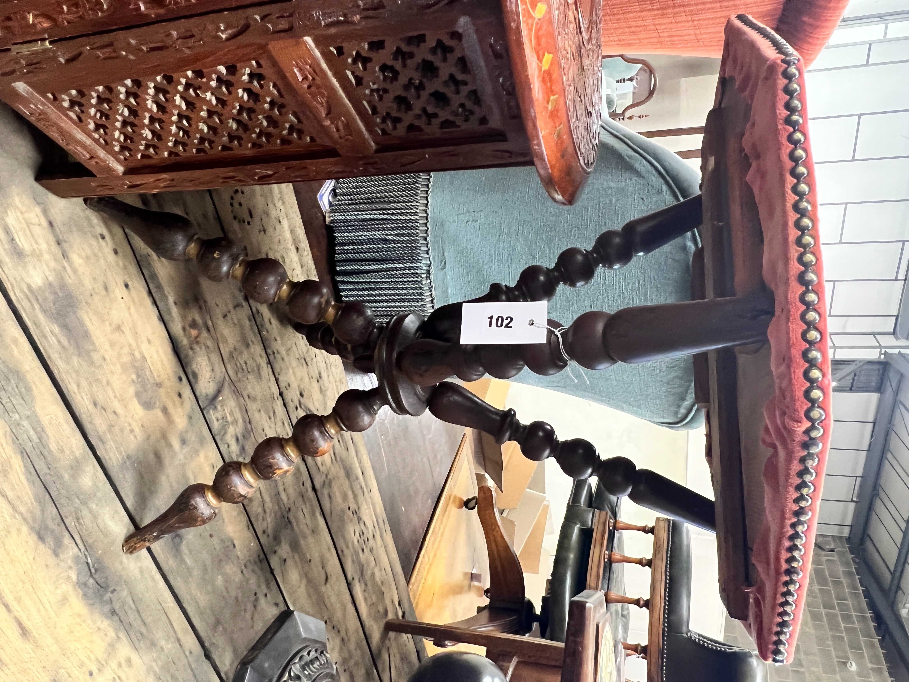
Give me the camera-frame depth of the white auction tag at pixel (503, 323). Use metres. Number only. 0.693
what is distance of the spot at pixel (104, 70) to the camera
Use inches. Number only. 24.1
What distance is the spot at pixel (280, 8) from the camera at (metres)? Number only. 0.552
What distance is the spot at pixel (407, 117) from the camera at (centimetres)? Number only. 64.3
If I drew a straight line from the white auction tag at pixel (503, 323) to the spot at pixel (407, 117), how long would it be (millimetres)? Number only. 199
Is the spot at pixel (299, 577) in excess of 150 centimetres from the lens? No
